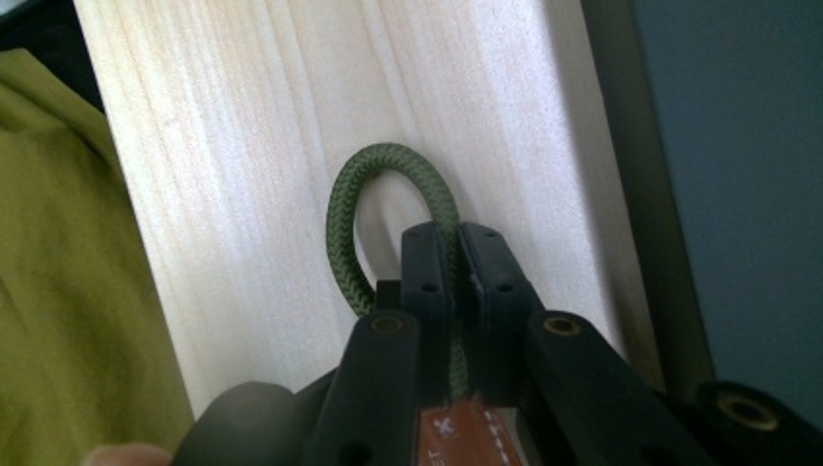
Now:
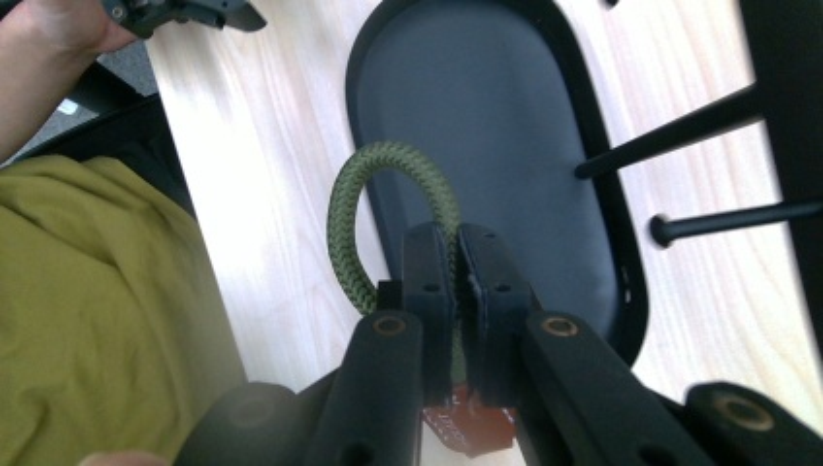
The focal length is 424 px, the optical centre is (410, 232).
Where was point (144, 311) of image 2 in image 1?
[34, 342]
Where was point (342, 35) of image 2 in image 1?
out of view
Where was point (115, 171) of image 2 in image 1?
[14, 68]
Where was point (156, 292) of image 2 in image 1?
[60, 301]
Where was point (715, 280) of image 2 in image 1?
out of view
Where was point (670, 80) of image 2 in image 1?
out of view
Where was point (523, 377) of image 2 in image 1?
on the gripper
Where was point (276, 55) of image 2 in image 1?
out of view
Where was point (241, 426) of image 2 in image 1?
on the gripper
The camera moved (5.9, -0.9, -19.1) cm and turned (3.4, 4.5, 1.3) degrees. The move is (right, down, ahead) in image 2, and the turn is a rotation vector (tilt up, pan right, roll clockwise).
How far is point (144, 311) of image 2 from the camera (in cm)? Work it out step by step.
In image 1: (34, 342)
Lens distortion: small
Corrected for the turn = (34, 342) rotated by (-3.4, -4.5, -1.3) degrees = (-35, 389)
Disparity in x = -35 − 144 = -179 px
Pixels from centre = -35 − 410 = -445 px
Depth = (focal length × move right − pixels from centre × move ahead) ÷ disparity = (424 × 5.9 − (-445) × (-19.1)) ÷ (-179) = (2501.6 − 8499.5) ÷ (-179) = -5997.9 ÷ (-179) = 33.5 cm
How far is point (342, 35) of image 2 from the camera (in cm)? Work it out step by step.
In image 1: out of view, so can't triangulate
Depth ≈ 29.7 cm
